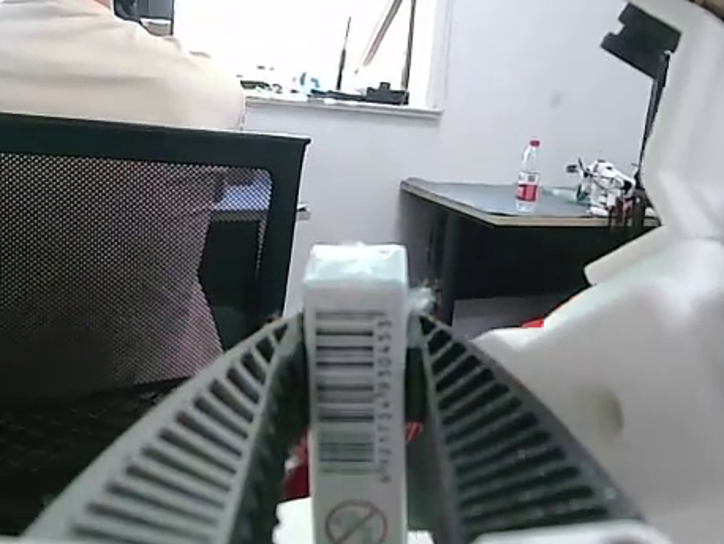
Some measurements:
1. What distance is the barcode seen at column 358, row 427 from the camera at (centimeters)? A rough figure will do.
Maybe 12 centimeters.
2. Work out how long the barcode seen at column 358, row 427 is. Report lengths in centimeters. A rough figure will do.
It's 3 centimeters long.
